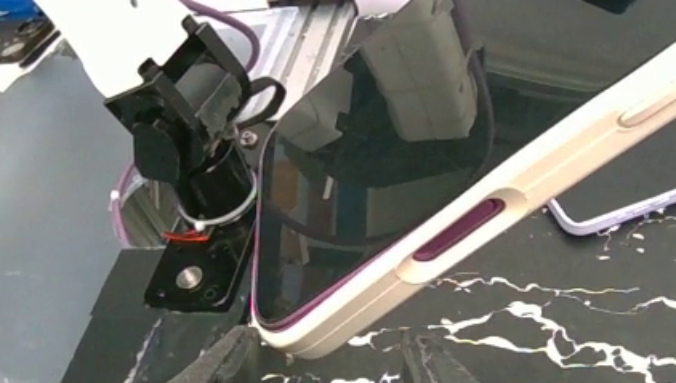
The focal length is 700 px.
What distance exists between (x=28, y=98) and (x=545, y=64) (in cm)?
76.1

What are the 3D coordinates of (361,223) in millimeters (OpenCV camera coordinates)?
(5, 6, 134)

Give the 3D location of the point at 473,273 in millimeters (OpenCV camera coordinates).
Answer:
(90, 55, 456)

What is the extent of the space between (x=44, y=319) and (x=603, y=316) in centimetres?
40.4

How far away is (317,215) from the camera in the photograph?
14.7 centimetres

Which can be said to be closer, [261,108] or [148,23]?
[148,23]

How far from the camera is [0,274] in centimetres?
58.1

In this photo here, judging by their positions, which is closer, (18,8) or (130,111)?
(130,111)

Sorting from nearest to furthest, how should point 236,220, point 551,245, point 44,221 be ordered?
point 551,245 < point 236,220 < point 44,221

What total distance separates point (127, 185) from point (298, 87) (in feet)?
0.592

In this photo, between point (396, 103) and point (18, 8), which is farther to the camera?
point (18, 8)

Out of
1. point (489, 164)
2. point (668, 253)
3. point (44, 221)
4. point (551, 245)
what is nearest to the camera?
point (489, 164)

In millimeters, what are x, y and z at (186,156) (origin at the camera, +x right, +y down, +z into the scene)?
(-100, -22, 469)

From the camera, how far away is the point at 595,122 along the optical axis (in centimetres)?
10.4

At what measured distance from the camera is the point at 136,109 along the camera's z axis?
45.8 cm

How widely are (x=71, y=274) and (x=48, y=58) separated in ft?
1.222

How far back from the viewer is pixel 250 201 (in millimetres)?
539

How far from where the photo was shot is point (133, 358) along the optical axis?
18.81 inches

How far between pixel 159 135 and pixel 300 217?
32.3 centimetres

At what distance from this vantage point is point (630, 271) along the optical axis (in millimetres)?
425

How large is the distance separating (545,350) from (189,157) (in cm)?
26.0

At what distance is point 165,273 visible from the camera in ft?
1.715

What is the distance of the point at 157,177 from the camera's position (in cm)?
48.9
